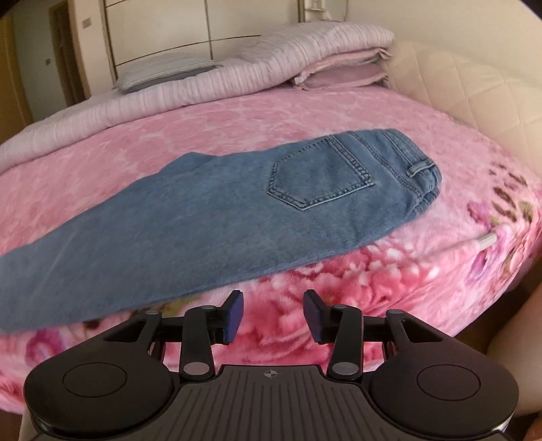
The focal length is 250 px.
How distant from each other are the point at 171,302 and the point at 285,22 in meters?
2.331

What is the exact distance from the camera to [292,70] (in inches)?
30.67

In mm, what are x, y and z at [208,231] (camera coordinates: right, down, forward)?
(-75, -7, 293)

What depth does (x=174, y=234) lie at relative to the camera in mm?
292

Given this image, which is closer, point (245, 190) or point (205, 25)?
point (245, 190)

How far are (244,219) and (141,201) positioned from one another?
0.166 metres

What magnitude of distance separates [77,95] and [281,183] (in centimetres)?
246.0

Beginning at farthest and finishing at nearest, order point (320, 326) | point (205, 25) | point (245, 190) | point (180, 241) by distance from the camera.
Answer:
1. point (205, 25)
2. point (245, 190)
3. point (180, 241)
4. point (320, 326)

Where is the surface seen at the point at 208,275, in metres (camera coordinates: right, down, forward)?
(-0.065, 0.039, 0.250)

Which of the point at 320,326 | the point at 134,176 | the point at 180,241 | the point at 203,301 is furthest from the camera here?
the point at 134,176

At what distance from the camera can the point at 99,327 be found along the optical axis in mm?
213

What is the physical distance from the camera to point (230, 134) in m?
0.567

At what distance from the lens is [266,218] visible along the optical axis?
30.0 centimetres

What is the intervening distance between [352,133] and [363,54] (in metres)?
0.759

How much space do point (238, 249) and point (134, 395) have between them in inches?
9.04

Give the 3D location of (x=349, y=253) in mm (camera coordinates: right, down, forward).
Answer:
(86, 18, 273)

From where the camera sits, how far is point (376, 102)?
73.0 centimetres

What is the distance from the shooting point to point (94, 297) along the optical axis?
230 mm

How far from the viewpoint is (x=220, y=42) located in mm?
1620

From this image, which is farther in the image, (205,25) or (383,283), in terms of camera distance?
(205,25)

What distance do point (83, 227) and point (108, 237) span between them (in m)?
0.070

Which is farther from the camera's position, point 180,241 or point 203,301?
point 180,241

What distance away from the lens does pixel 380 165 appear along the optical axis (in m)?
0.322
